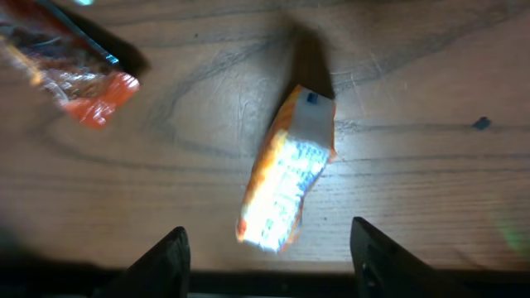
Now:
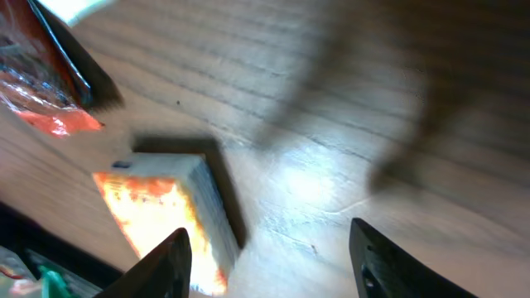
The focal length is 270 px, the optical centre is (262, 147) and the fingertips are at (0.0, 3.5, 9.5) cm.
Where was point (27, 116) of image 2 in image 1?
[75, 107]
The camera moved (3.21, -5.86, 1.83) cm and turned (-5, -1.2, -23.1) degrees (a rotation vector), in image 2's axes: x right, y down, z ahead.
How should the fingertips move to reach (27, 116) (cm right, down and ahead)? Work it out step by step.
Match in image 1: (75, 107)
Lens distortion: small
Corrected for the turn = (75, 107) rotated by (5, 1.2, 23.1) degrees = (114, 13)
Shift in y = 13 - 116 = -103 px
Pixels from centre = 13 - 147 = -134 px
Depth = (focal length · move down - pixels from centre · move ahead) / shift = (270 · (-5.86) - (-134) · 1.83) / (-103) = (-1582.2 - (-245.22)) / (-103) = -1336.98 / (-103) = 13.0 cm
Right of the camera ≈ -11.5 cm
Down from the camera ≈ -1.5 cm
Offset = (right, down, depth) - fingertips = (-11.5, -1.5, 13.0) - (0.0, 3.5, 9.5) = (-11.5, -5.0, 3.5) cm
Between the fingers? no
